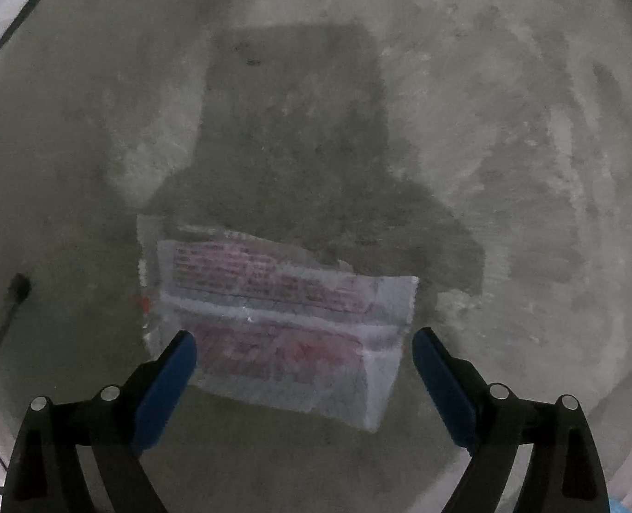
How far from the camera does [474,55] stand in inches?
4.53

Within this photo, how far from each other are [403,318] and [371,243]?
0.038 m

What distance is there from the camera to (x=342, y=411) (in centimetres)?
12.8

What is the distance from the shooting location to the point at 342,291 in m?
0.122

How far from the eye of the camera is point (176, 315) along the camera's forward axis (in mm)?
125

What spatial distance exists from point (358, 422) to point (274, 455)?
51 mm

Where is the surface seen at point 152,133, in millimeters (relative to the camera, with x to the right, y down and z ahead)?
(-91, -70, 129)

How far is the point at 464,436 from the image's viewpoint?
63mm

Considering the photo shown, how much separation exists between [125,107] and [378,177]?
0.158 metres

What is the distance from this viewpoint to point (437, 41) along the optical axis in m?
0.117

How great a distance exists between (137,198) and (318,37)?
13.4 centimetres

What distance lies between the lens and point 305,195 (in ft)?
0.418

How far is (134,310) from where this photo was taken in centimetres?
13.6

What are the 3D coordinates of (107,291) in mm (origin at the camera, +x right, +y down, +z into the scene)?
(-126, 21, 136)

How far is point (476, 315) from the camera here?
12.5 cm

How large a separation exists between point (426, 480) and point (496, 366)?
90 mm

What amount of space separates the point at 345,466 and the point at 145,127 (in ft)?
0.750

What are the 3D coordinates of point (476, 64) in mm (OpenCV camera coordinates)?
(94, -110, 116)
